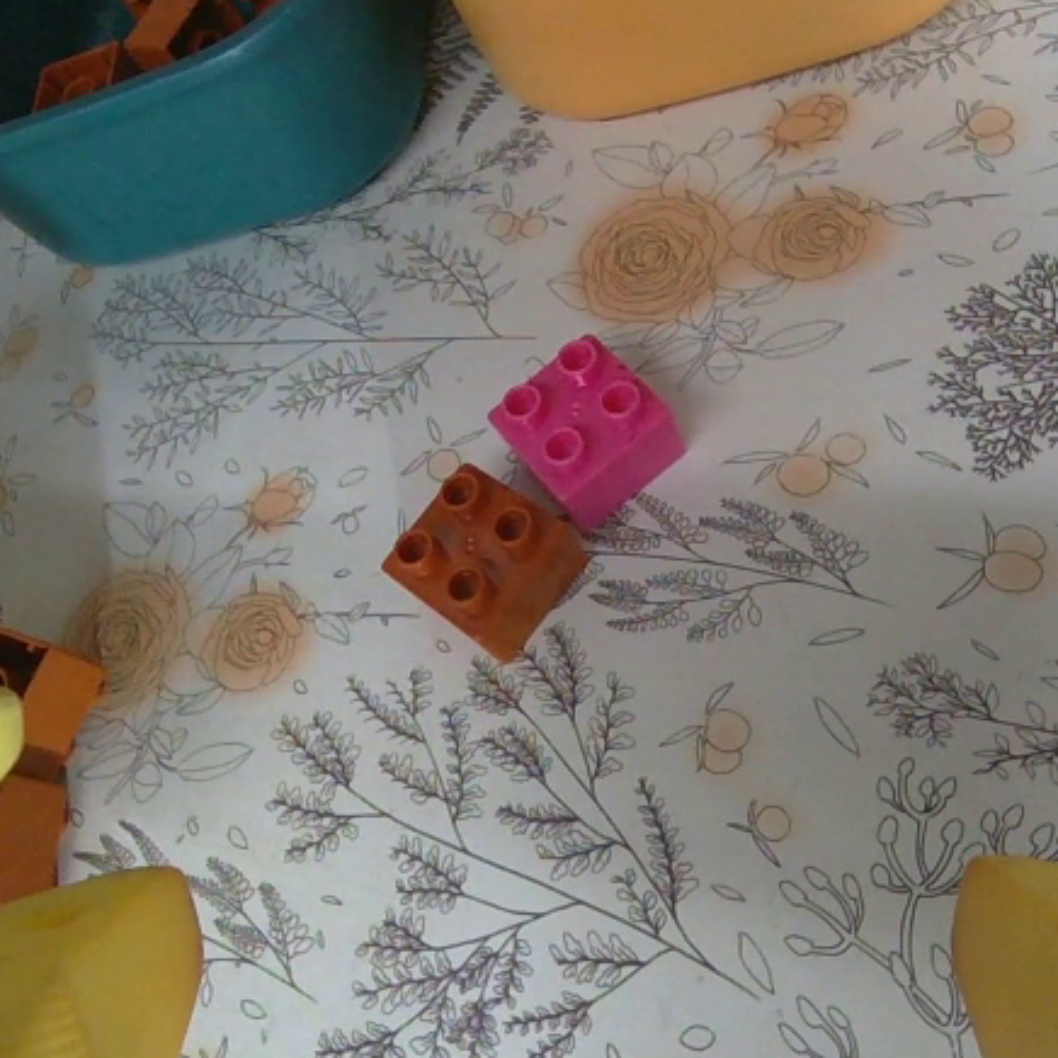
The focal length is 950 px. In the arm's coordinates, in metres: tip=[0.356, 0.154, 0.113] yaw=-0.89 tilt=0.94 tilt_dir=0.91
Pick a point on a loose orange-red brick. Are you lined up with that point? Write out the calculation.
Loose orange-red brick: at (486, 552)
Going straight down, the gripper lands at: (728, 965)
Gap right in the picture ≈ -0.042 m
Gap up in the picture ≈ 0.083 m
Picture right, in the arm's axes = (cos(yaw), sin(yaw)) = (cos(-0.89), sin(-0.89)) = (0.629, -0.777)
Picture up, in the arm's axes = (-sin(yaw), cos(yaw)) = (0.777, 0.629)
Move = gap right × picture right + gap up × picture up = -0.042 × (0.629, -0.777) + 0.083 × (0.777, 0.629) = (0.038, 0.085) m
New position = tip + move = (0.356, 0.154) + (0.038, 0.085) = (0.394, 0.239) m
Length of the move = √(0.038² + 0.085²) = 0.093 m
Lined up (within 0.02 m)? 0.093 ≥ 0.02, so no
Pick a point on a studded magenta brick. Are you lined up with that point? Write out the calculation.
Studded magenta brick: at (588, 423)
Going straight down, the gripper lands at: (728, 965)
Gap right in the picture ≈ -0.018 m
Gap up in the picture ≈ 0.110 m
Picture right, in the arm's axes = (cos(yaw), sin(yaw)) = (cos(-0.89), sin(-0.89)) = (0.629, -0.777)
Picture up, in the arm's axes = (-sin(yaw), cos(yaw)) = (0.777, 0.629)
Move = gap right × picture right + gap up × picture up = -0.018 × (0.629, -0.777) + 0.110 × (0.777, 0.629) = (0.074, 0.083) m
New position = tip + move = (0.356, 0.154) + (0.074, 0.083) = (0.430, 0.237) m
Length of the move = √(0.074² + 0.083²) = 0.111 m
Lined up (within 0.02 m)? 0.111 ≥ 0.02, so no
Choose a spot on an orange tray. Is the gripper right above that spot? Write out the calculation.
Orange tray: at (680, 30)
Going straight down, the gripper lands at: (728, 965)
Gap right in the picture ≈ 0.013 m (as if seen from straight overhead; perspective puts the point's pixel left of the landing spot)
Gap up in the picture ≈ 0.215 m
Picture right, in the arm's axes = (cos(yaw), sin(yaw)) = (cos(-0.89), sin(-0.89)) = (0.629, -0.777)
Picture up, in the arm's axes = (-sin(yaw), cos(yaw)) = (0.777, 0.629)
Move = gap right × picture right + gap up × picture up = 0.013 × (0.629, -0.777) + 0.215 × (0.777, 0.629) = (0.175, 0.125) m
New position = tip + move = (0.356, 0.154) + (0.175, 0.125) = (0.531, 0.279) m
Length of the move = √(0.175² + 0.125²) = 0.215 m
Lined up (within 0.02 m)? 0.215 ≥ 0.02, so no
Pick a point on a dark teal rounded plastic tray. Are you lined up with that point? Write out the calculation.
Dark teal rounded plastic tray: at (195, 151)
Going straight down, the gripper lands at: (728, 965)
Gap right in the picture ≈ -0.120 m
Gap up in the picture ≈ 0.204 m
Picture right, in the arm's axes = (cos(yaw), sin(yaw)) = (cos(-0.89), sin(-0.89)) = (0.629, -0.777)
Picture up, in the arm's axes = (-sin(yaw), cos(yaw)) = (0.777, 0.629)
Move = gap right × picture right + gap up × picture up = -0.120 × (0.629, -0.777) + 0.204 × (0.777, 0.629) = (0.083, 0.222) m
New position = tip + move = (0.356, 0.154) + (0.083, 0.222) = (0.439, 0.376) m
Length of the move = √(0.083² + 0.222²) = 0.237 m
Lined up (within 0.02 m)? 0.237 ≥ 0.02, so no
